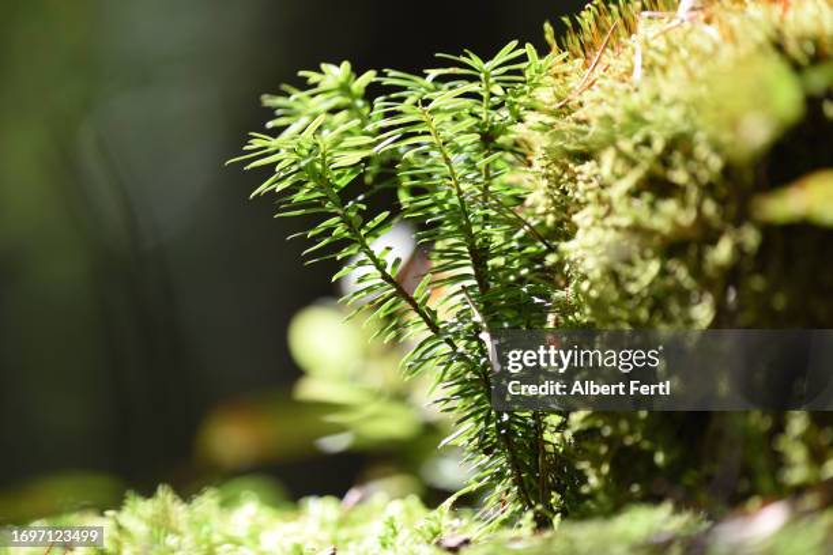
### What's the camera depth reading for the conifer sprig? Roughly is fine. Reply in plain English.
The distance from the camera to the conifer sprig comes out to 0.23 m.

